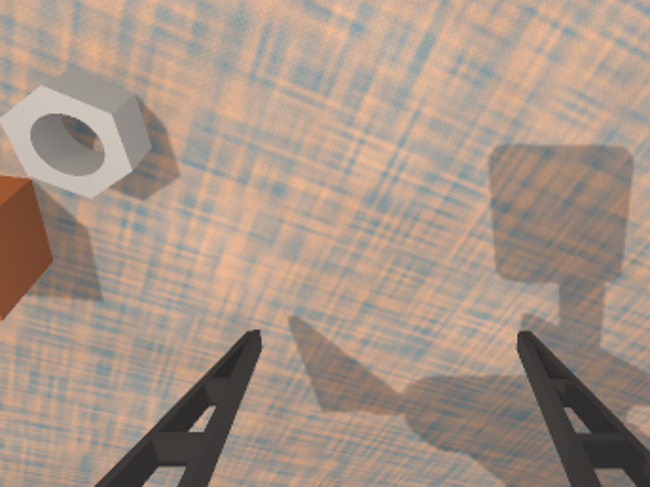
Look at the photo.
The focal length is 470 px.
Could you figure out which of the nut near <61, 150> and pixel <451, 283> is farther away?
Pixel <451, 283>
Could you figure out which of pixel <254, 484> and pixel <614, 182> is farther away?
Pixel <254, 484>
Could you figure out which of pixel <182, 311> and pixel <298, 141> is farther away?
Pixel <182, 311>
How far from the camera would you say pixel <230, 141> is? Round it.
Approx. 13 cm
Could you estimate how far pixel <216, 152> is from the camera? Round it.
Approx. 13 cm
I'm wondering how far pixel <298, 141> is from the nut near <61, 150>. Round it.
Approx. 6 cm
